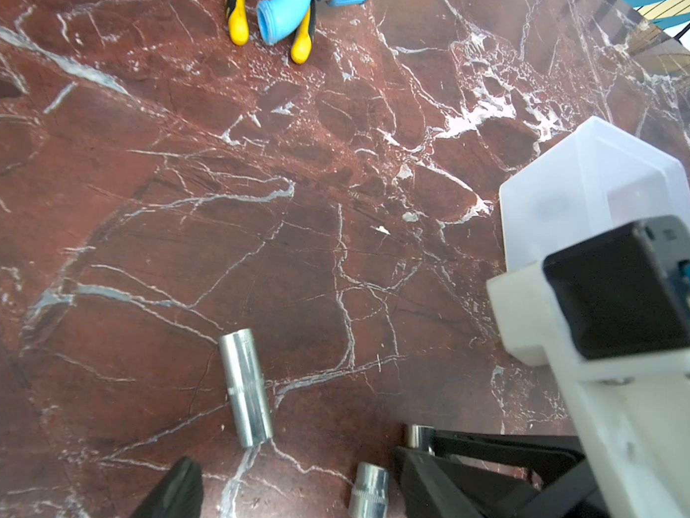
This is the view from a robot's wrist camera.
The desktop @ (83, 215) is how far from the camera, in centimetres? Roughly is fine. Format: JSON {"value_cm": 15}
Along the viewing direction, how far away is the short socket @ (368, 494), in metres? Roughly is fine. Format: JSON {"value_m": 0.16}
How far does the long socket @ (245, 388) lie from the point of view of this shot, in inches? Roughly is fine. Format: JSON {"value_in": 6}
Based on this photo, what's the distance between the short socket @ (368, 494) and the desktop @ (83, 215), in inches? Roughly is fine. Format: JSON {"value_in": 7}
